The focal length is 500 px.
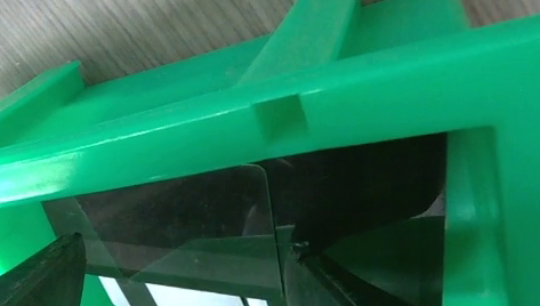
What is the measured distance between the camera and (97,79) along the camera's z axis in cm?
16.1

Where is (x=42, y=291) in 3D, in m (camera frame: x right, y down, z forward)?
(-0.049, 0.030, 0.100)

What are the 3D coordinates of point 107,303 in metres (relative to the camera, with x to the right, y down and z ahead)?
(-0.066, 0.061, 0.191)

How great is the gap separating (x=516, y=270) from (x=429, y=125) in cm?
3.1

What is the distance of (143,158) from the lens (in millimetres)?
83

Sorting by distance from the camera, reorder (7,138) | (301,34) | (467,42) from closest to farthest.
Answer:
(467,42) → (301,34) → (7,138)

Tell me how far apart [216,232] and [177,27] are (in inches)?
2.50

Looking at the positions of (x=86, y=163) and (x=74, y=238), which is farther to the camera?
(x=74, y=238)

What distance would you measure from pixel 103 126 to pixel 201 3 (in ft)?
0.228

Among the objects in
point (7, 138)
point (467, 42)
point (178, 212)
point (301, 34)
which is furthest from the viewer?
point (178, 212)

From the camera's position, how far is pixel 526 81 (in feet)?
0.222

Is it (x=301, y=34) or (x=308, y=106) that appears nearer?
(x=308, y=106)

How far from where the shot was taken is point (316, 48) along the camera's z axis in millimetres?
92

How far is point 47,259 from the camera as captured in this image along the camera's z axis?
112mm

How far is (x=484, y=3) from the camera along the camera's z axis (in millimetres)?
130

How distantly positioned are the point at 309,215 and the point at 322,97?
7.2 cm

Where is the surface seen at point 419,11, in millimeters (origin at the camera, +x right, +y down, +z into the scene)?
(31, -30, 115)

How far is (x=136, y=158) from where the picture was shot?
83mm

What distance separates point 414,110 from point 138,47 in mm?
105

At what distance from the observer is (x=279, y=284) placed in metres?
0.161

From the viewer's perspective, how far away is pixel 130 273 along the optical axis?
175 mm

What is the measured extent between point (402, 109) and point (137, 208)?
10.5 centimetres

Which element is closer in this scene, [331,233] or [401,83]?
[401,83]
